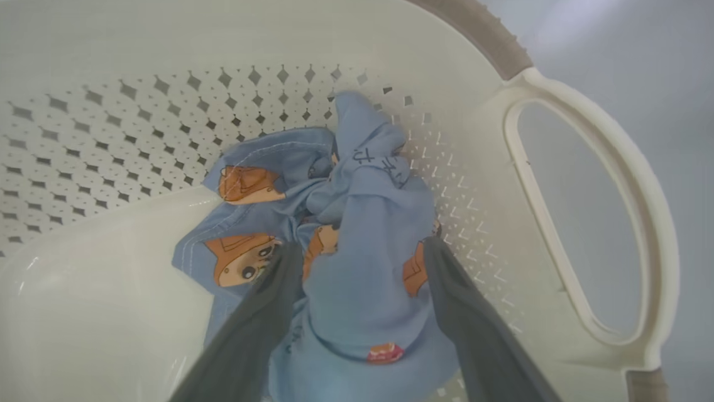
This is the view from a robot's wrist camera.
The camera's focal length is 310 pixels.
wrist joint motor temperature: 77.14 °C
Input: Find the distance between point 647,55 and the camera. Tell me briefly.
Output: Approximately 37.3 centimeters.
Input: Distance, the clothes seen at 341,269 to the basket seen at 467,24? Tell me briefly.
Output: They're about 11.2 centimeters apart.
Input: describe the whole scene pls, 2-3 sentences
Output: The camera looks down into an off-white plastic basket with rows of small holes in its side and an open loop handle on the right. A crumpled blue cloth with orange cartoon prints lies inside. Two dark, blurry gripper fingers reach in from the bottom edge, and the surface outside the basket is plain grey.
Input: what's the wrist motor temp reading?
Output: The wrist joint motor is reading 77.14 °C.
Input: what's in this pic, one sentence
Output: A crumpled blue cloth with orange cartoon prints lies in a white plastic basket, with two dark gripper fingers in front of it.
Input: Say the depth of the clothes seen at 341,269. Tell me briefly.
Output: Roughly 13.2 centimeters.
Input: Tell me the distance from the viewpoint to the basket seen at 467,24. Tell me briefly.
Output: Close to 11.7 centimeters.
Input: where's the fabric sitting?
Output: in the basket
